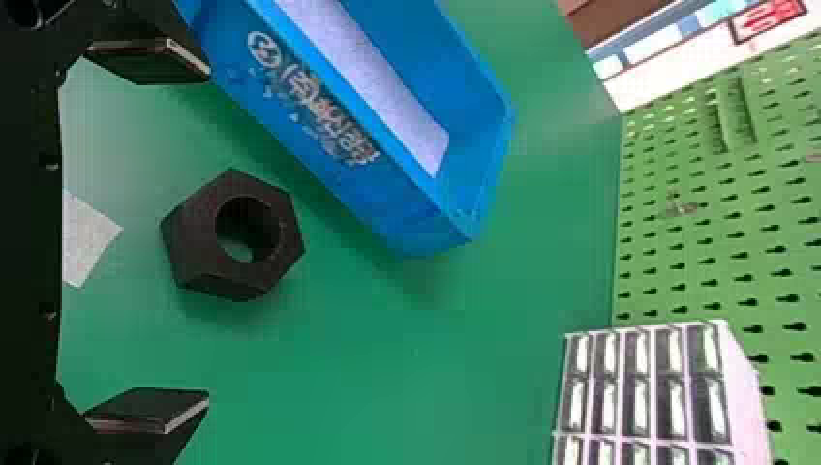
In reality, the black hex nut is 3.9 inches wide.
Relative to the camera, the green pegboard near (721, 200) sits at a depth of 33.0 inches.
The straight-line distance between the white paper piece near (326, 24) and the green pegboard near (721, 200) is 32.6 inches.
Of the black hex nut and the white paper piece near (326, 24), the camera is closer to the black hex nut.
